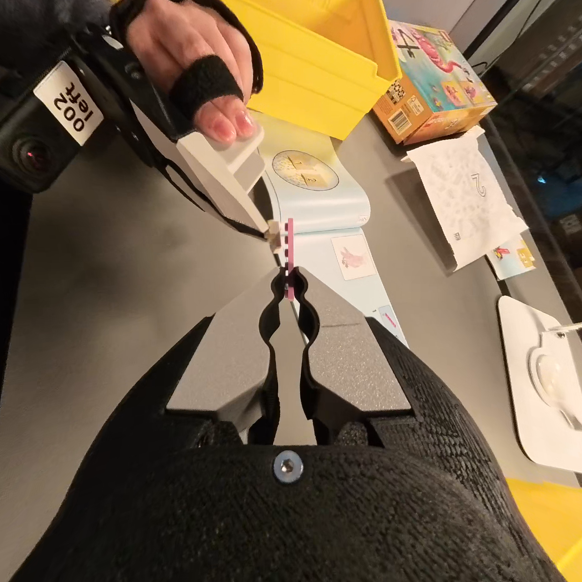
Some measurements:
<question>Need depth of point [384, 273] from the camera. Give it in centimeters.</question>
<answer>Roughly 32.0 centimeters.</answer>
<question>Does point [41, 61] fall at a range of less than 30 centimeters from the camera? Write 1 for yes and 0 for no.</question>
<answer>1</answer>
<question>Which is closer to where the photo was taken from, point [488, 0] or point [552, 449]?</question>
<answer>That would be point [552, 449].</answer>
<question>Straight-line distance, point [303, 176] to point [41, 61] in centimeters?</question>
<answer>roughly 22.4 centimeters</answer>
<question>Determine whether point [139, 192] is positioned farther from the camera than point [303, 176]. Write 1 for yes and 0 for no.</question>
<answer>0</answer>
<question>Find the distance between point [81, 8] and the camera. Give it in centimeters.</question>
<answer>Close to 18.2 centimeters.</answer>
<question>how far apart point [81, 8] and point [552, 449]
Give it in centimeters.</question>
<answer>They're about 65.0 centimeters apart.</answer>
